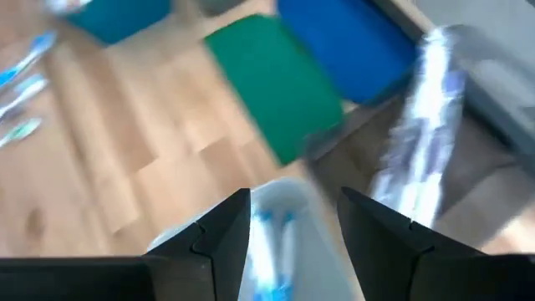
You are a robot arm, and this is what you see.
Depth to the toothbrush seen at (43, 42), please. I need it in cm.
36.8
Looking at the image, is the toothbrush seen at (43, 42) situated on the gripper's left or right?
left
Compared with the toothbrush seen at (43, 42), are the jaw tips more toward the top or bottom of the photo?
bottom
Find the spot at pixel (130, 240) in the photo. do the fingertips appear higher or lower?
higher
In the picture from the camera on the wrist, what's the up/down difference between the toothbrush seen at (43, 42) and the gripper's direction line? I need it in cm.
up by 6.6
